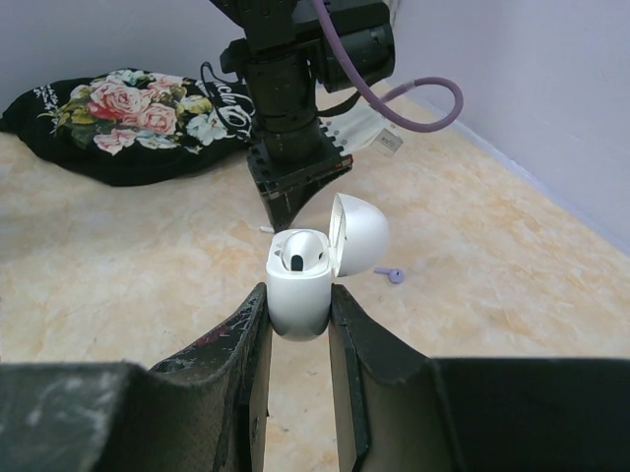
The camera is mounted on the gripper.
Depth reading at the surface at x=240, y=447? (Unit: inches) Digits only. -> 3.0
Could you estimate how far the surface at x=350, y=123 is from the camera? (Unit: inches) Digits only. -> 15.6
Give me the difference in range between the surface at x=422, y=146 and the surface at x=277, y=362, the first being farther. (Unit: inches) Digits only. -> 12.3
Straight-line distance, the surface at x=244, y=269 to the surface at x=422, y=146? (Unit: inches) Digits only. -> 15.9
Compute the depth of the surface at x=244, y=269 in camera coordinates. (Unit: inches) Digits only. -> 16.5
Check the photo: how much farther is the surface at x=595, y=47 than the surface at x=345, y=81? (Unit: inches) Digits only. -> 7.0
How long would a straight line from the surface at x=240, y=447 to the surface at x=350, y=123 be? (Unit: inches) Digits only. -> 14.2
